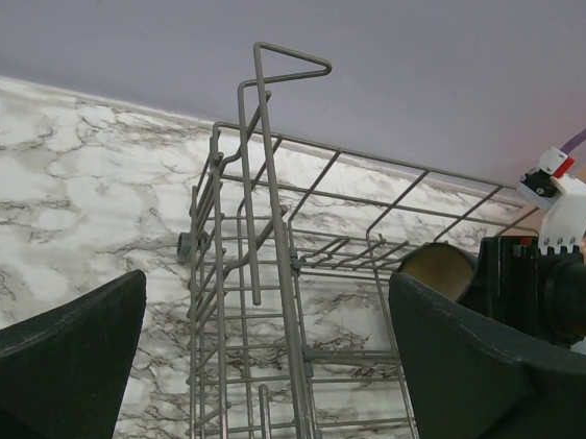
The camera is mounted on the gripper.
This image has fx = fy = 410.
- What distance is pixel (140, 367) from the camera at?
- Around 37 cm
- From where this photo was taken, how far away is pixel (32, 226)?
- Around 40 cm
- How far is pixel (578, 323) from pixel (112, 125)?
- Around 53 cm
- Of pixel (348, 275) and pixel (578, 323), which one is farther from the camera?
- Pixel (348, 275)
- Which is further into the scene, pixel (127, 315) or pixel (112, 125)?
- Pixel (112, 125)
- How far is pixel (348, 275) to pixel (516, 267)?
- Around 23 cm
- I'd like the distance from the camera to pixel (516, 267).
- Around 33 cm
